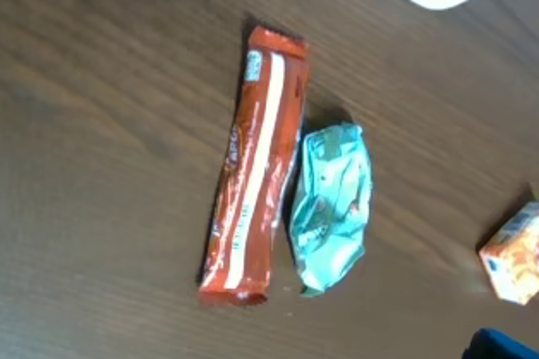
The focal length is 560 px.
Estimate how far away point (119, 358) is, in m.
0.329
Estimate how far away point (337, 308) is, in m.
0.397
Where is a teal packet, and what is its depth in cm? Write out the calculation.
Pixel: (330, 215)
Edges: (321, 291), (340, 123)
Span in pixels = √((340 − 321)² + (291 − 123)²) = 169 px
True span ≈ 11.2 cm
Depth = focal length × true span / span in pixels = 560 × 11.2 / 169 = 37.1 cm
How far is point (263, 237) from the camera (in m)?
0.345
